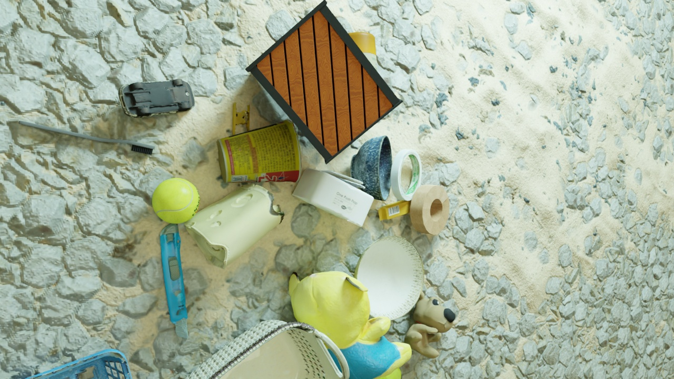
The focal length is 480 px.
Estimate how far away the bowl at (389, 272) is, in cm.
85.7
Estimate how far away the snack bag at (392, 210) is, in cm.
90.5
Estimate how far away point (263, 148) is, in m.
0.69
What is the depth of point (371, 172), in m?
0.81
